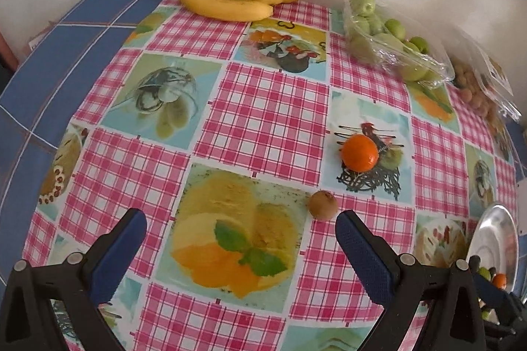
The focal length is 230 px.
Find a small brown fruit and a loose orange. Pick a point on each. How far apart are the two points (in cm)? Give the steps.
Small brown fruit: at (323, 205), depth ≈ 17.4 cm
Loose orange: at (360, 152), depth ≈ 18.6 cm
Offset across the image ≈ 5.9 cm
Depth offset = 18.6 - 17.4 = 1.2 cm
Straight-line distance = √(offset across the image² + depth offset²) = √(5.9² + 1.2²) = 6.0 cm
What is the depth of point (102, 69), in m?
0.265
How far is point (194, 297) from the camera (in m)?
0.157
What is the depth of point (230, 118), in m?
0.231
